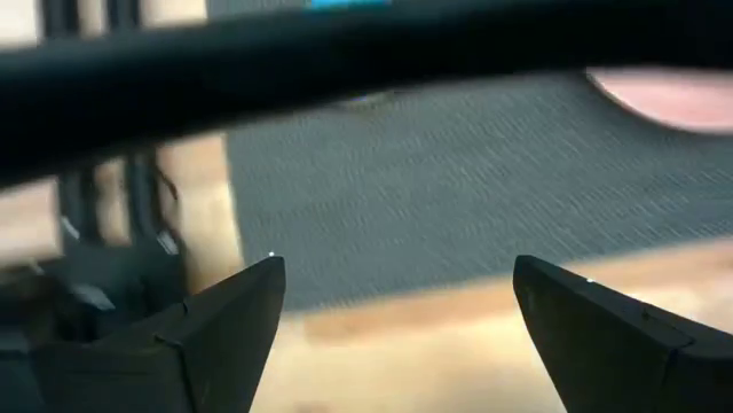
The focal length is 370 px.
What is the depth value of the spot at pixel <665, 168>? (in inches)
10.0 in
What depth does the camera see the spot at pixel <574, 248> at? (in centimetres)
26.0 cm
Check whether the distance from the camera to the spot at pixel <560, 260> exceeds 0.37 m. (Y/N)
N
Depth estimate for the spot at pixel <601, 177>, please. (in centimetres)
26.0 cm
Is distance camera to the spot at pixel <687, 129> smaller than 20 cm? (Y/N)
N
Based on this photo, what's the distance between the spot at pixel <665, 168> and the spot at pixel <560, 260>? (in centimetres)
9.6 cm
